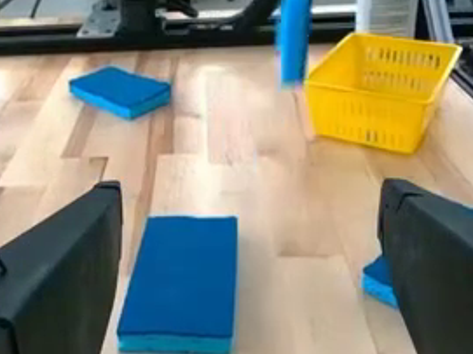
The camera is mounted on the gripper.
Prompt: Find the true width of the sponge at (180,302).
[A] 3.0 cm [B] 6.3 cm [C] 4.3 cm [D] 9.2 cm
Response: [B] 6.3 cm

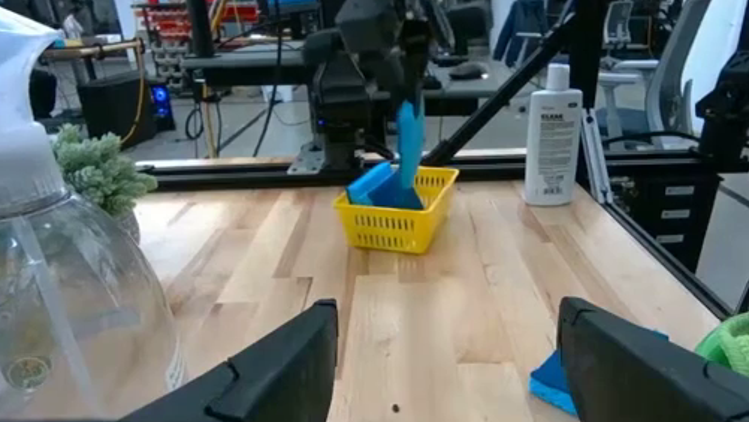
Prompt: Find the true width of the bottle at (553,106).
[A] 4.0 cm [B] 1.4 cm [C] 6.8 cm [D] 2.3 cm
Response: [C] 6.8 cm

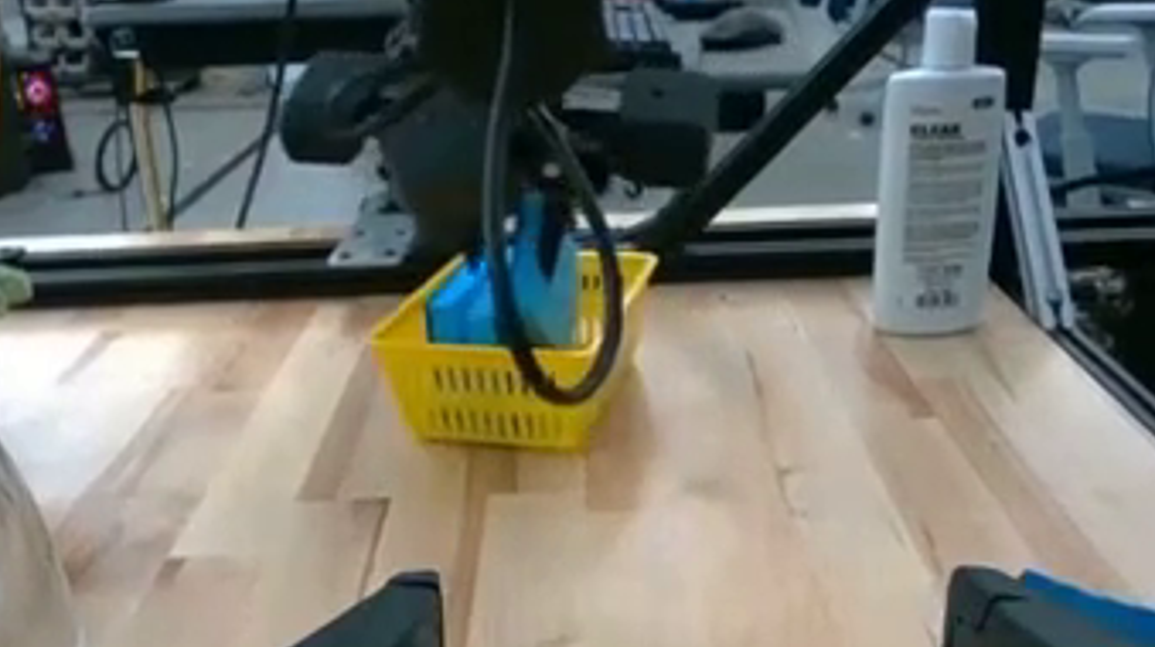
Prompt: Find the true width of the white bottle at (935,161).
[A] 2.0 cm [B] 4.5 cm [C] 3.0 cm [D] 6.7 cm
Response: [D] 6.7 cm

